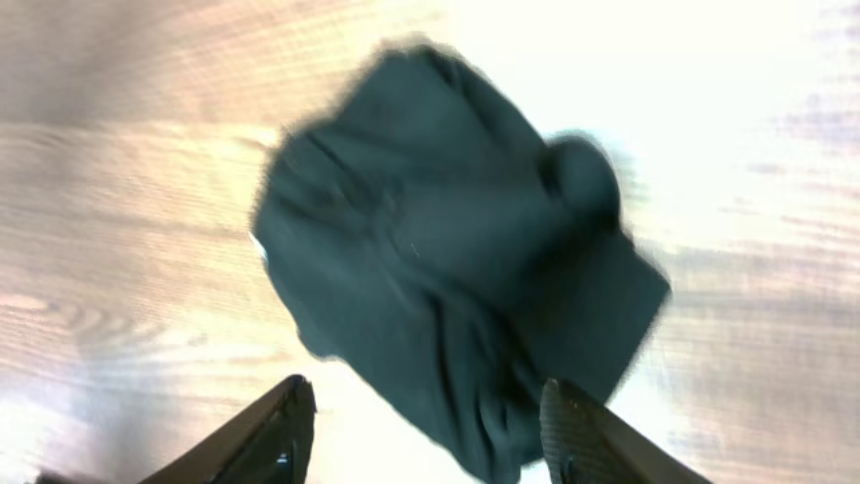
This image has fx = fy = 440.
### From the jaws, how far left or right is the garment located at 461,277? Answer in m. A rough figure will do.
0.02 metres to the right, roughly.

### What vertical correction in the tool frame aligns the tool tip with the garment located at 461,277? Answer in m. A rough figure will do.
Move the gripper 0.05 metres down.

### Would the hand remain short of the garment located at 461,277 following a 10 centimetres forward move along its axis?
yes

